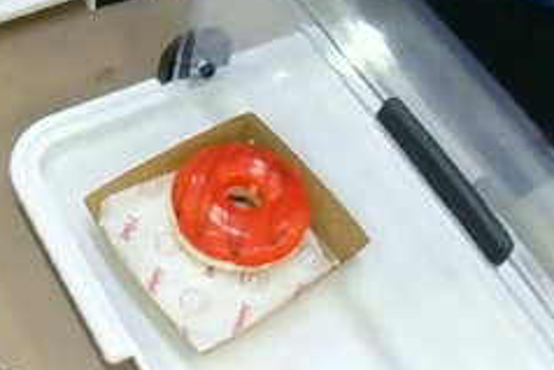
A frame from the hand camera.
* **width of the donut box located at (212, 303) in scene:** 137 mm.
